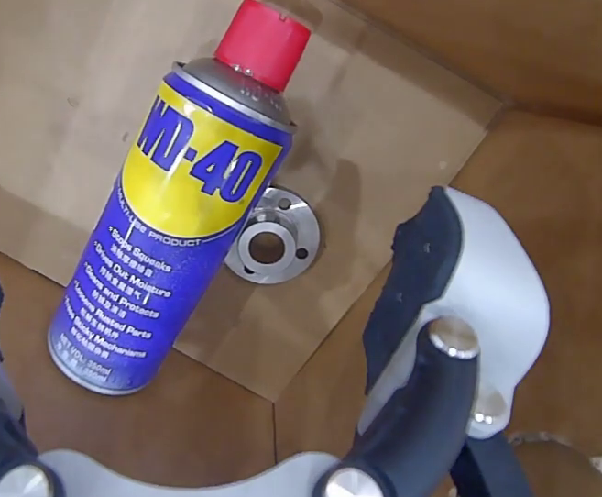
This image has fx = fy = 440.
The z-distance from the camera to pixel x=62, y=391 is 8.0 inches.
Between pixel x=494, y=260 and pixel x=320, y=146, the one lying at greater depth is pixel x=320, y=146.
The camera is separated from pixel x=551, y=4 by 4.2 inches.
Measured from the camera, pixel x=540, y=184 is 7.4 inches away.
